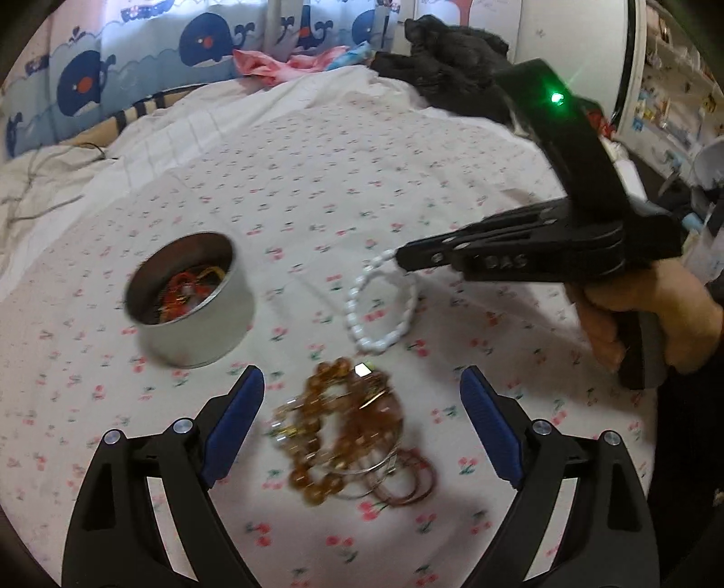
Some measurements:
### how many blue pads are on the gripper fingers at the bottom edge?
two

### How far is the round metal tin at pixel (x=190, y=300) from where the picture was taken (centimeters)?
18.9

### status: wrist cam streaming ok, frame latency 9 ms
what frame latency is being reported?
9 ms

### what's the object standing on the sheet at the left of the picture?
It's a round, open metal tin with some reddish stringy items inside.

### what is distance of the spot at pixel (x=340, y=375) to the camera
Measure in centimeters.
16.4

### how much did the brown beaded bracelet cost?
Can't tell its price from a photo.

